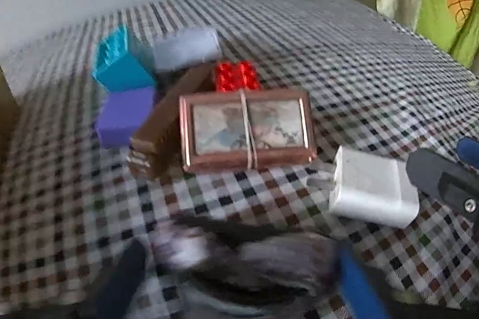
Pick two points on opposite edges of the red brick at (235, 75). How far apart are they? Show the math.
Real span ≈ 2.9 cm
Edge pixels: (215, 77), (256, 74)
Span in pixels = √((256 - 215)² + (77 - 74)²) = 41 px
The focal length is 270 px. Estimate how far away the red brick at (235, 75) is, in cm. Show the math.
Distance = focal length · real span / span in pixels = 270 · 2.9 / 41 = 19.1 cm
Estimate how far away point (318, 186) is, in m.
0.150
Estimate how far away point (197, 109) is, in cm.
14.0
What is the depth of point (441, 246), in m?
0.123
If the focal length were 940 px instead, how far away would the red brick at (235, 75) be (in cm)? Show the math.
Distance = focal length · real span / span in pixels = 940 · 2.9 / 41 = 66.5 cm
